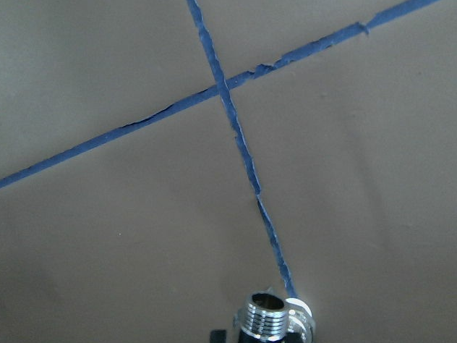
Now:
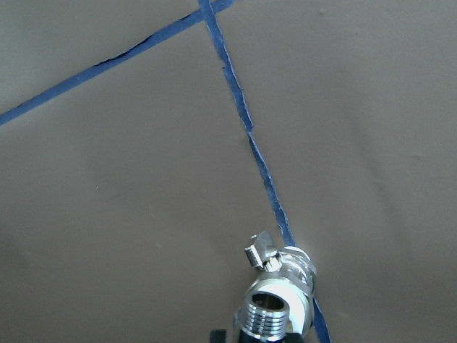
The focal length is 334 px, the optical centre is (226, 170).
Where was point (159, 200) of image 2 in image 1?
[176, 249]
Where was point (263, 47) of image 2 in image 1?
[271, 121]
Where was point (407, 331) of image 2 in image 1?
out of view
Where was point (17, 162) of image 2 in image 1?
[49, 207]
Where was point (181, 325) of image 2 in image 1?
out of view
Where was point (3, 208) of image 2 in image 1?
[35, 247]
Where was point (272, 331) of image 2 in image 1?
moved
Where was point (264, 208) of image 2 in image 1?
[269, 262]
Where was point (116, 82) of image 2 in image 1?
[139, 143]
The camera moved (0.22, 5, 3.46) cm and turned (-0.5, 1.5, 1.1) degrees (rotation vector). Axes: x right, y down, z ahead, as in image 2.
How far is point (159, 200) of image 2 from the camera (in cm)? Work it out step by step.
Same point in image 1: (176, 249)
Lens distortion: small
Corrected for the turn = (176, 249) rotated by (0.5, -1.5, -1.1) degrees = (169, 247)
Shift in y = 247 − 200 = 47 px
Pixels from centre = 247 − 170 = 77 px
Depth = (focal length × move down − pixels from centre × move ahead) / shift = (334 × 5 − 77 × 3.46) / 47 = (1670 − 266.42) / 47 = 1403.58 / 47 = 29.9 cm
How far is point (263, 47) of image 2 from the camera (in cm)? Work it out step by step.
Same point in image 1: (271, 121)
Lens distortion: small
Corrected for the turn = (271, 121) rotated by (0.5, -1.5, -1.1) degrees = (261, 117)
Shift in y = 117 − 47 = 70 px
Pixels from centre = 117 − 170 = -53 px
Depth = (focal length × move down − pixels from centre × move ahead) / shift = (334 × 5 − (-53) × 3.46) / 70 = (1670 − (-183.38)) / 70 = 1853.38 / 70 = 26.5 cm
